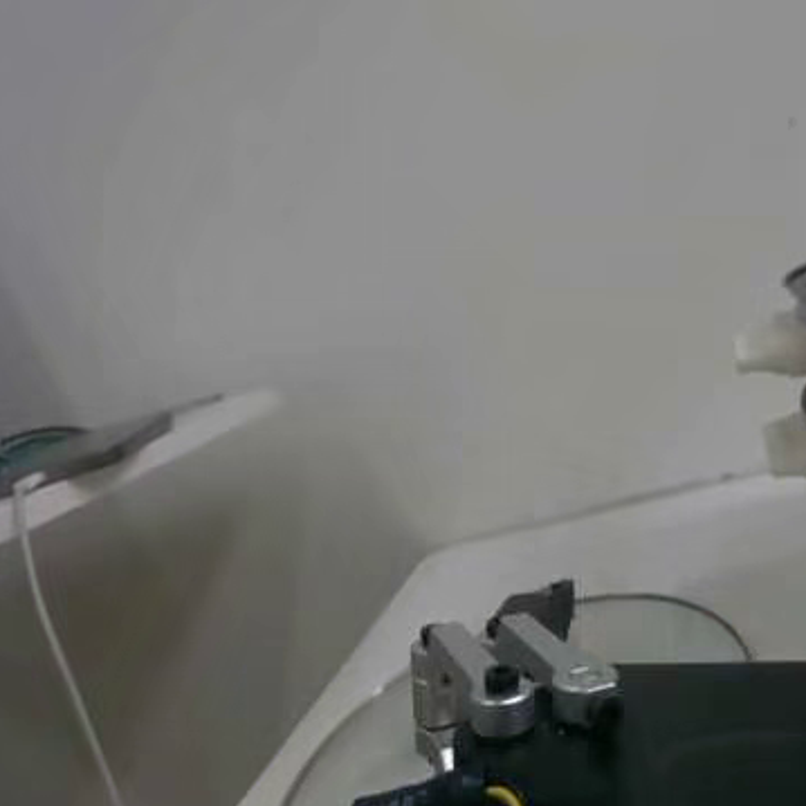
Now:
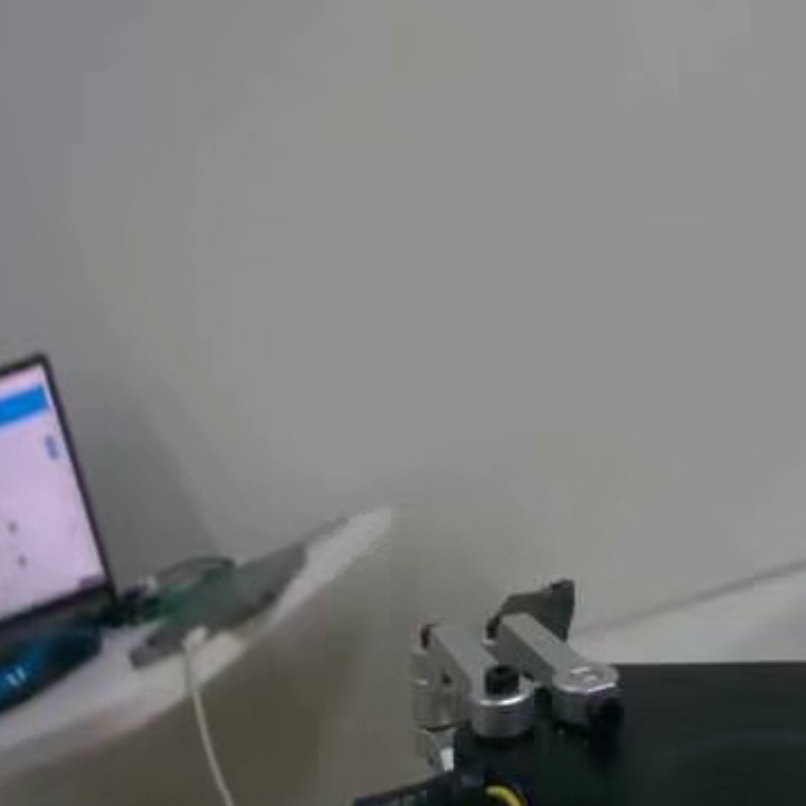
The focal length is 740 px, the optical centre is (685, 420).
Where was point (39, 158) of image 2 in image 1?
out of view
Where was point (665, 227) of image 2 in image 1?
[586, 129]
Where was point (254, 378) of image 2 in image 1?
[126, 238]
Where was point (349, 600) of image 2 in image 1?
[220, 486]
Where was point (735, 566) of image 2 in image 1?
[626, 482]
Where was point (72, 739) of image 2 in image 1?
out of view
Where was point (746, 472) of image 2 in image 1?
[645, 389]
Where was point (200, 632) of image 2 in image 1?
[36, 477]
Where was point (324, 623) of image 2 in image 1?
[192, 508]
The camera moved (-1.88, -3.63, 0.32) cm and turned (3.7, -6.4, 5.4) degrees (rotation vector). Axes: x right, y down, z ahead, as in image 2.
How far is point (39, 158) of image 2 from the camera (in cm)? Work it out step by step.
Match in image 1: out of view, so can't triangulate
Estimated depth ≈ 73.6 cm
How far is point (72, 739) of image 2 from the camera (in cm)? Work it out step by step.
Match in image 1: out of view, so can't triangulate
Estimated depth ≈ 38.0 cm
